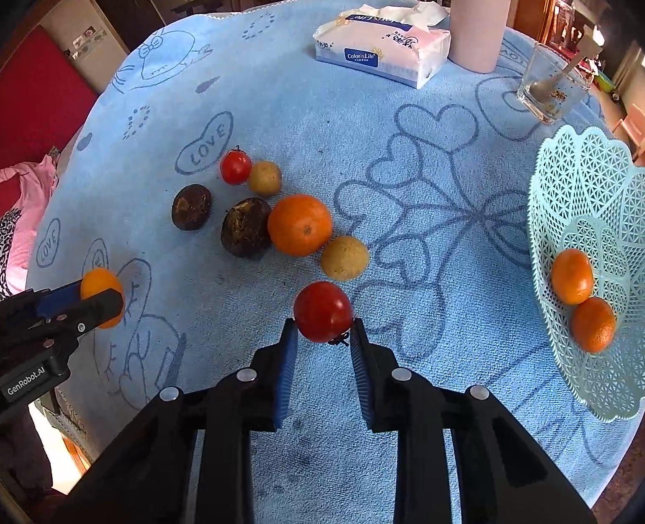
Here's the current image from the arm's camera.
Q: Determine whether point (x=415, y=396) or point (x=372, y=293) is closer to the camera. Tell me briefly.
A: Should be point (x=415, y=396).
Q: Is point (x=496, y=450) further away from the camera than point (x=410, y=397)? Return a boolean.
A: false
Q: Camera distance of point (x=480, y=452)? Tell me briefly.
A: It's about 42 mm away.
Q: Work out how far point (x=457, y=227) is from the camera's viewpoint. Tell me briefly.
A: Point (x=457, y=227) sits about 153 mm away.
Q: Distance of point (x=405, y=275) from the lens? Tell me briefly.
A: Close to 151 mm.
